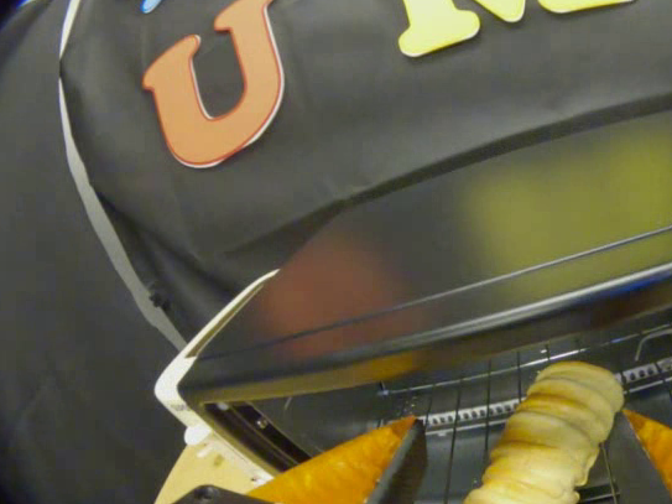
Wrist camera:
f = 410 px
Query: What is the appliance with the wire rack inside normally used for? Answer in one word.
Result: Baking
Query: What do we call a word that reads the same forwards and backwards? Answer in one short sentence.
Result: It is called a palindrome.
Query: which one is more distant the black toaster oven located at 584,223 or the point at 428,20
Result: The point at 428,20
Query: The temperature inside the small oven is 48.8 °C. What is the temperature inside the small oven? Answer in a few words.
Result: 48.8 °C
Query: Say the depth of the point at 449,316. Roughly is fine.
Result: About 10 cm
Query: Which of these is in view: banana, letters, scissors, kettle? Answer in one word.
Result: Letters
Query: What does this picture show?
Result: A gripper with orange fingers is at a golden-brown piece of bread or pastry on the wire rack of a small oven, with colourful letters on a black backdrop behind it.
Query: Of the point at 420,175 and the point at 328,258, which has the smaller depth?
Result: The point at 328,258
